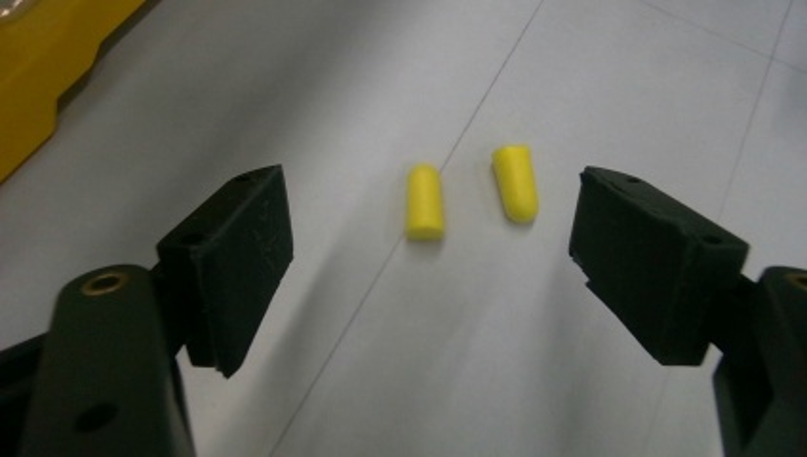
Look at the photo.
camera to the small yellow foam earplug near (425, 193) distance pls
Use centimetres. 13.0
To grasp the small yellow foam earplug near (425, 193), what opening width is needed? Use centimetres. 1.0
wondering how long the small yellow foam earplug near (425, 193) is
Use centimetres. 2.4
